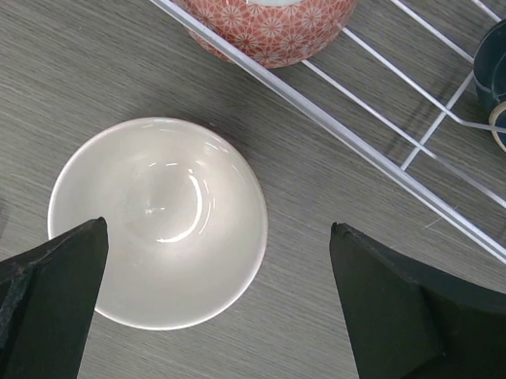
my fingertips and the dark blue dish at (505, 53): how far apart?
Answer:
166 millimeters.
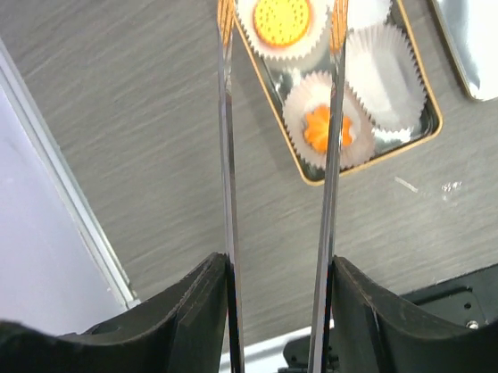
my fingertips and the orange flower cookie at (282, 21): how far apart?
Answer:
232 millimeters.
